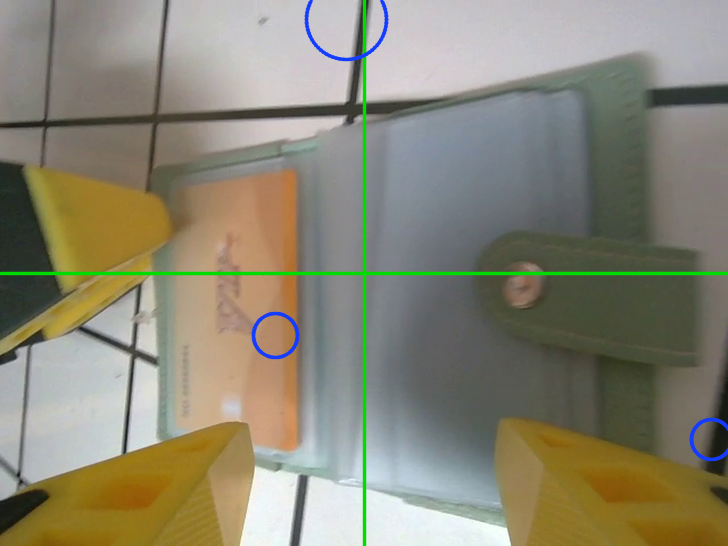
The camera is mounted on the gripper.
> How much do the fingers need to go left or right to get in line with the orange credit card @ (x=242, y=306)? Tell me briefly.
Should be 0.042 meters to the left.
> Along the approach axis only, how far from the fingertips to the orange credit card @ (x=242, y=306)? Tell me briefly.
Roughly 0.058 meters ahead of the tips.
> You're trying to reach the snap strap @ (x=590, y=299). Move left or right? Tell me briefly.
Right, I think.
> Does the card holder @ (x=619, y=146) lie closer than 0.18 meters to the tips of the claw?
yes
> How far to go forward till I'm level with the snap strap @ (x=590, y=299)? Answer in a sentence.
It's 0.008 meters.
